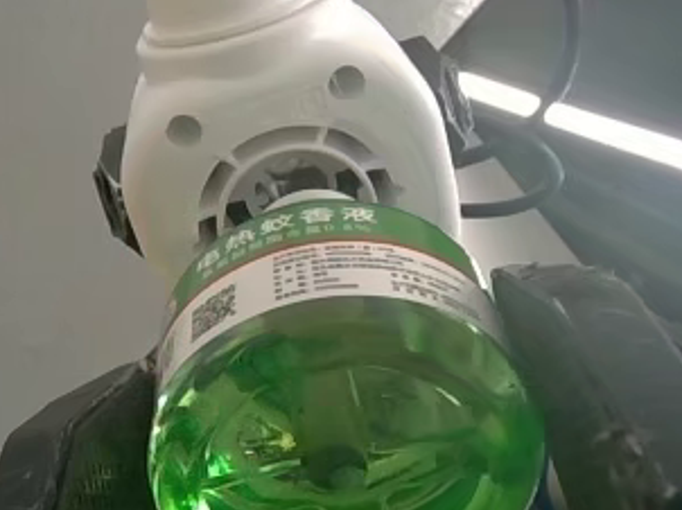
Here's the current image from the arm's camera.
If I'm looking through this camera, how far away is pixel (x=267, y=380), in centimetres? 9.5 centimetres
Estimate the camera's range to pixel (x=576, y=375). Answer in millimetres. 80 millimetres
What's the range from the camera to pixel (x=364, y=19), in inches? 6.0 inches
